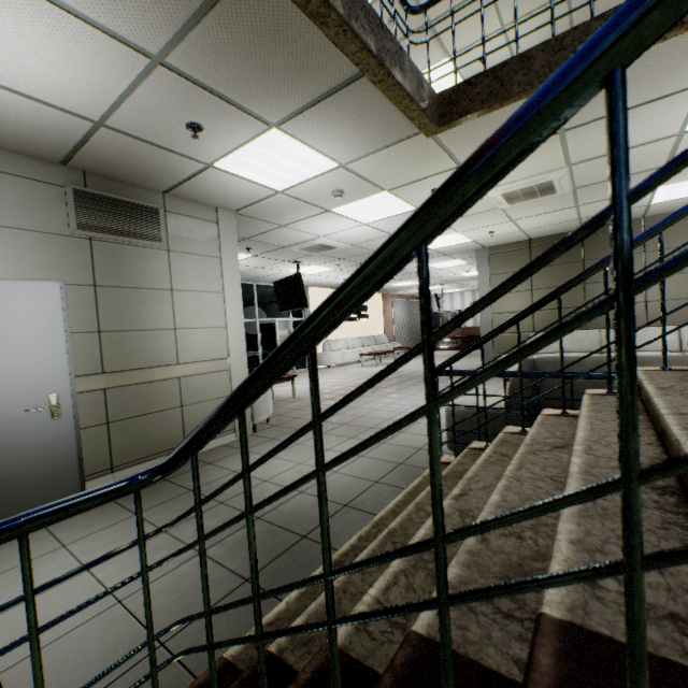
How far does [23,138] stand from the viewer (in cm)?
295

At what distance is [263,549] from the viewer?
2350 mm

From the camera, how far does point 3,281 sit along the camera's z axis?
2.78 m

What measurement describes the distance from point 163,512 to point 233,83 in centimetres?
345

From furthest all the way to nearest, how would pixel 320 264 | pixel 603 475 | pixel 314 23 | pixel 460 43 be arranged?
pixel 320 264
pixel 460 43
pixel 314 23
pixel 603 475

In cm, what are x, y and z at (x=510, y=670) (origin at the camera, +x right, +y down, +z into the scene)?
(36, 70, 74)

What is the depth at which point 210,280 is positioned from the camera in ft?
15.5

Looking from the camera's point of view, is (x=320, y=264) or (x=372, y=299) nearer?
(x=320, y=264)

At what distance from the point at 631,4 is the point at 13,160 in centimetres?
453

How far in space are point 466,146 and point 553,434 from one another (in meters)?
3.01

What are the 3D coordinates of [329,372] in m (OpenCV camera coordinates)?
(-0.52, 1.02, 12.28)

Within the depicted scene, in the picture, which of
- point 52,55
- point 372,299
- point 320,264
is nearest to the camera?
point 52,55

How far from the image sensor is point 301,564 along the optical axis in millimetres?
2170

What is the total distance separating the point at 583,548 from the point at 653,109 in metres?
4.19

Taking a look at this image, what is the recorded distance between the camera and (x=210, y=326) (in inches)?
185

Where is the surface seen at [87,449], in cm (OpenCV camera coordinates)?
(-263, 109, 353)

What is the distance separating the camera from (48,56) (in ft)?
7.06

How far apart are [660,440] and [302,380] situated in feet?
31.8

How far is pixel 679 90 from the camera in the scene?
295 centimetres

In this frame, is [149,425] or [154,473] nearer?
[154,473]

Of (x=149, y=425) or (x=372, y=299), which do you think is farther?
(x=372, y=299)

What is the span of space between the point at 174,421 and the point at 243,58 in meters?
3.76

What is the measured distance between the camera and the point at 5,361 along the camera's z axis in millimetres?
2787
